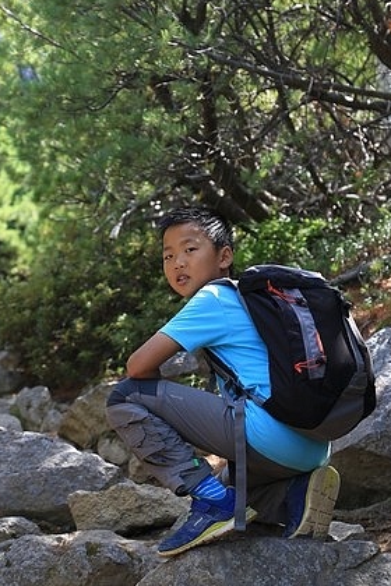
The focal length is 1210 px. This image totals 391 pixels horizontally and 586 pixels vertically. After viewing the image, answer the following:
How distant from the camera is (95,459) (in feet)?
19.5

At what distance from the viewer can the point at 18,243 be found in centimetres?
1658

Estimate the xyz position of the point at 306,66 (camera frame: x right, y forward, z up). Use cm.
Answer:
(79, 859, 162)

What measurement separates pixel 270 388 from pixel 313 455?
1.03ft

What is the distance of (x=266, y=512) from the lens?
414 cm

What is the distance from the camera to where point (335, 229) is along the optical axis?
30.3ft

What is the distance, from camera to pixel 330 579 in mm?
3931

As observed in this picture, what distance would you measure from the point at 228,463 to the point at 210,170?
5.34 m

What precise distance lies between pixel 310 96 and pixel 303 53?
2.53ft

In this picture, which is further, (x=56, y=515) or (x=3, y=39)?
(x=3, y=39)

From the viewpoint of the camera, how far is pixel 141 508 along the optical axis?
5244mm

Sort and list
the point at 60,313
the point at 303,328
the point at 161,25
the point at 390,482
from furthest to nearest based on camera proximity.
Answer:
the point at 60,313 > the point at 161,25 > the point at 390,482 > the point at 303,328

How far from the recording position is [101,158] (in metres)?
8.12

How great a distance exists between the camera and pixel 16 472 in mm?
5740

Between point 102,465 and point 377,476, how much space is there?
134 cm

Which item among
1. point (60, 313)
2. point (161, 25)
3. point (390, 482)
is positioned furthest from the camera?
point (60, 313)

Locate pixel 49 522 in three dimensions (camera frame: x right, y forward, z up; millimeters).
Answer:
(-686, 5714, -1079)

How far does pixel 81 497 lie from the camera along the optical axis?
5.31 meters

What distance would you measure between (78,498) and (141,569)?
0.78m

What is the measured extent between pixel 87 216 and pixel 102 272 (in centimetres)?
48

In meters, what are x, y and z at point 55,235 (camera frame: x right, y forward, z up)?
(-1.29, 11.03, 0.53)

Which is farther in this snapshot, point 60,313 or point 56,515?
point 60,313

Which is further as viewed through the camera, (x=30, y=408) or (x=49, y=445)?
(x=30, y=408)
